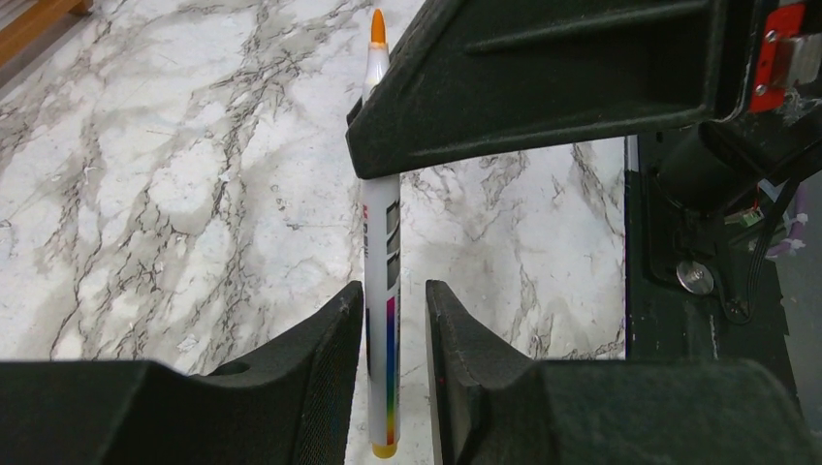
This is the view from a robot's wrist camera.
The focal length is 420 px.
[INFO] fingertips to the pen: 2.1 inches
